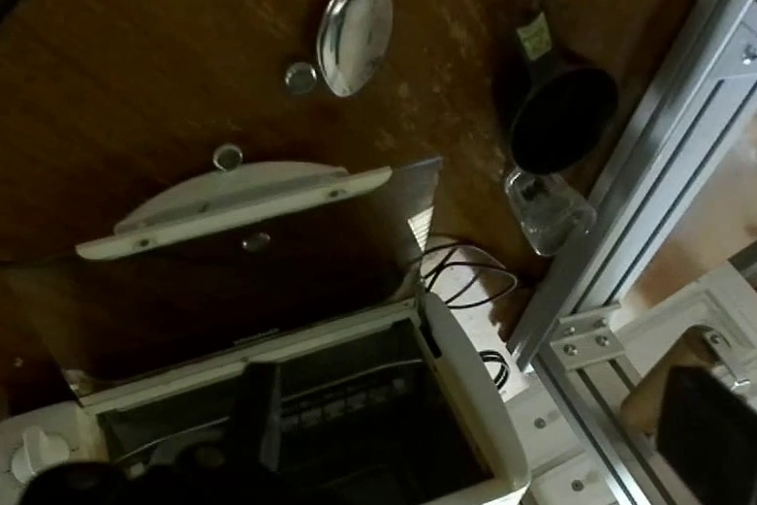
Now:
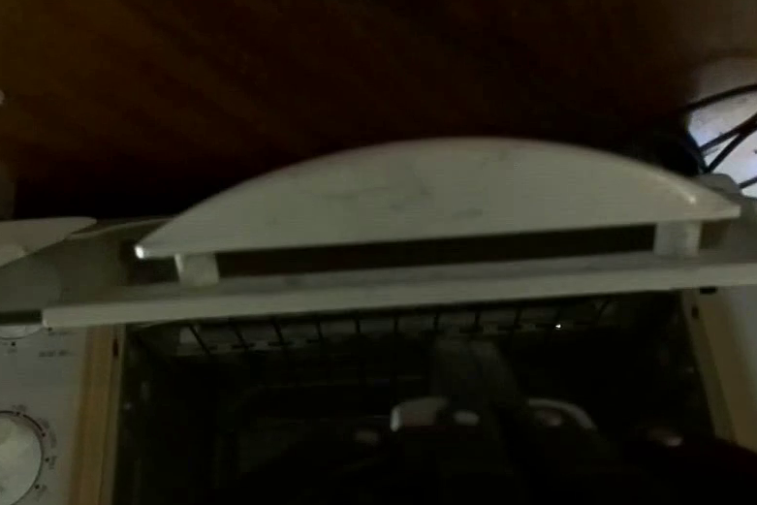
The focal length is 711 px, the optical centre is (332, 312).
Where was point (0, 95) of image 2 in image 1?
[19, 361]
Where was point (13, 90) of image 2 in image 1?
[26, 357]
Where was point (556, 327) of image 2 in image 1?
[371, 401]
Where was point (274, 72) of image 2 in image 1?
[176, 309]
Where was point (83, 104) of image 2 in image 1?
[67, 351]
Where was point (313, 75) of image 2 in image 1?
[197, 306]
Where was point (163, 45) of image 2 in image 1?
[115, 311]
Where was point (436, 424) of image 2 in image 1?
on the gripper
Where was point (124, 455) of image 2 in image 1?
out of view
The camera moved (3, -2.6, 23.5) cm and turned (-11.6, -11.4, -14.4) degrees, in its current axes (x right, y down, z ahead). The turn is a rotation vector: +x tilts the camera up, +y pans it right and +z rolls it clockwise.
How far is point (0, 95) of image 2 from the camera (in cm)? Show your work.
Match in image 1: (19, 361)
Lens distortion: small
With the camera's turn undone = (19, 361) rotated by (11.6, 11.4, 14.4) degrees = (187, 160)
Disparity in x = 187 − 0 = 187 px
Pixels from centre = 187 − 332 = -145 px
Depth = (focal length × move right − pixels from centre × move ahead) / disparity = (711 × 3 − (-145) × 23.5) / 187 = (2133 − (-3407.5)) / 187 = 5540.5 / 187 = 29.6 cm
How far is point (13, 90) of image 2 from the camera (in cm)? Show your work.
Match in image 1: (26, 357)
Lens distortion: small
With the camera's turn undone = (26, 357) rotated by (11.6, 11.4, 14.4) degrees = (194, 158)
Disparity in x = 194 − 13 = 181 px
Pixels from centre = 194 − 332 = -138 px
Depth = (focal length × move right − pixels from centre × move ahead) / disparity = (711 × 3 − (-138) × 23.5) / 181 = (2133 − (-3243)) / 181 = 5376 / 181 = 29.7 cm
